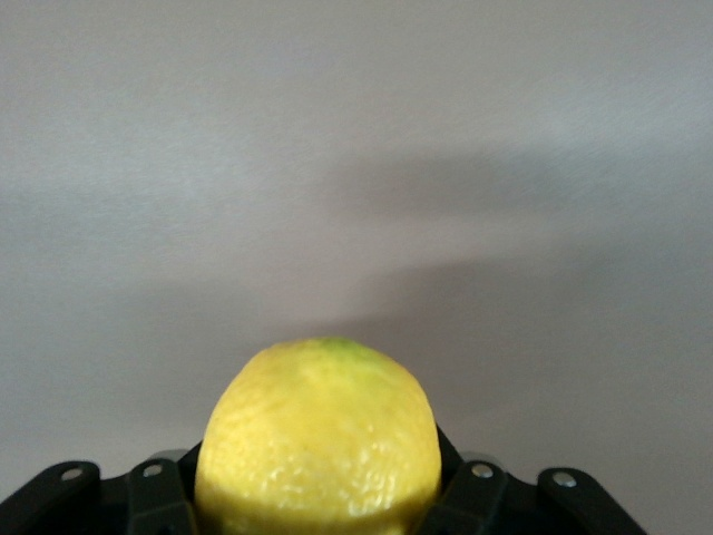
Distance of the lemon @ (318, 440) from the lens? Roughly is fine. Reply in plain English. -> The estimated depth of the lemon @ (318, 440) from the camera is 0.09 metres.
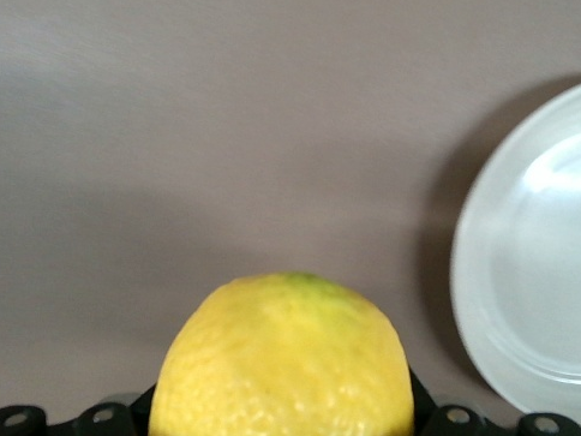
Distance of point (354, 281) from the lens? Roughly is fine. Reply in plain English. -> The estimated depth of point (354, 281) from the camera is 0.26 metres.
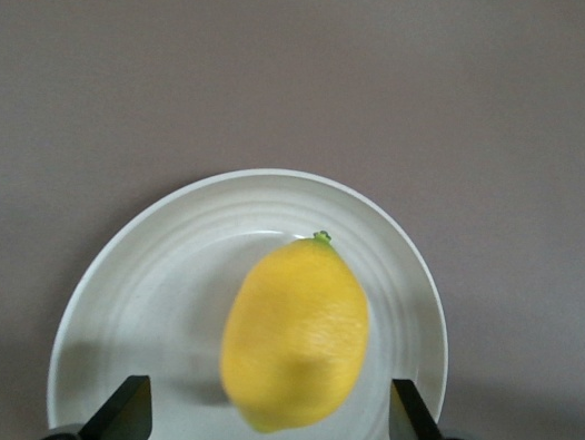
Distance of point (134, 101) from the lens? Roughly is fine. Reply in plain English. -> The estimated depth of point (134, 101) from the camera is 0.21 metres.
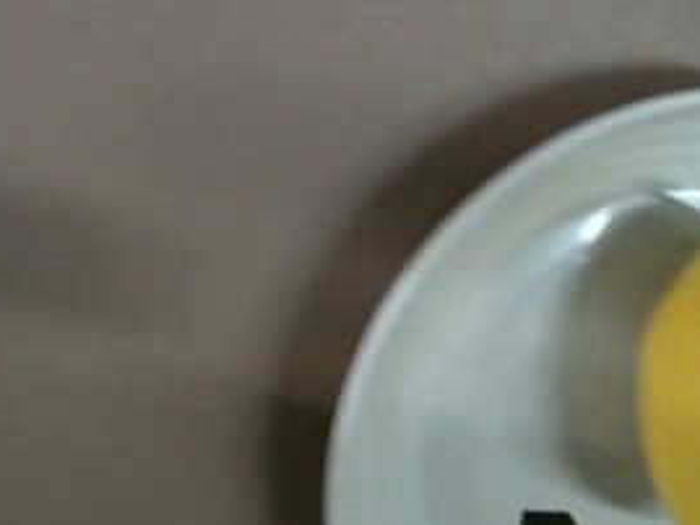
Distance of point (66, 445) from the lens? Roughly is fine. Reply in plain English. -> The estimated depth of point (66, 445) from the camera is 0.25 metres.
